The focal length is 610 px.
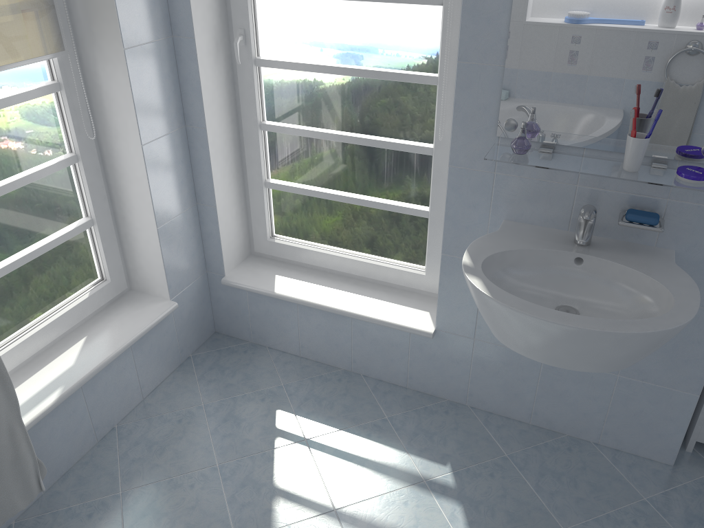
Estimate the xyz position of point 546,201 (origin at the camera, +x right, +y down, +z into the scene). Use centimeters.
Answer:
(61, -20, 193)

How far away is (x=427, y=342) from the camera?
2.39 metres

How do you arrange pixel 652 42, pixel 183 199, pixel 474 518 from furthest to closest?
pixel 183 199 → pixel 474 518 → pixel 652 42

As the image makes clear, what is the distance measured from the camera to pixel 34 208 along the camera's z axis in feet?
6.79

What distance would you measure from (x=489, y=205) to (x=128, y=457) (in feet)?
5.18

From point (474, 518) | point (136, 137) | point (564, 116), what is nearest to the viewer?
point (564, 116)

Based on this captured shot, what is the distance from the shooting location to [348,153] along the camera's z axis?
2383mm

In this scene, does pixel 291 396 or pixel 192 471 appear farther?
pixel 291 396

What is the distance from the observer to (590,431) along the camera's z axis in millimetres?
2270

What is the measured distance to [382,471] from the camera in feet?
7.14

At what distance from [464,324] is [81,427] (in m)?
1.45

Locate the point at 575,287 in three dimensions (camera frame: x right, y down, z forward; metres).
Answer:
(0.68, 0.07, 1.85)

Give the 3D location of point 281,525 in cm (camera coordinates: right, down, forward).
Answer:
(-23, 85, 199)

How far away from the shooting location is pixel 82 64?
2.12m

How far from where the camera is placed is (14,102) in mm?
1912

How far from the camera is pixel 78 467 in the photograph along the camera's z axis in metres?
2.20

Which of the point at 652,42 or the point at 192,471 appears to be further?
the point at 192,471

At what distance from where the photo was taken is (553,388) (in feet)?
7.37

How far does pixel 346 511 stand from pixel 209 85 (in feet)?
5.30

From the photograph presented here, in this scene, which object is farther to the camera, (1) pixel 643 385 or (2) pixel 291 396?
(2) pixel 291 396

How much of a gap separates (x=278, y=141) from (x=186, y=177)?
39 cm

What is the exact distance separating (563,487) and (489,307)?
2.88 feet

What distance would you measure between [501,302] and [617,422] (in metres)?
0.96
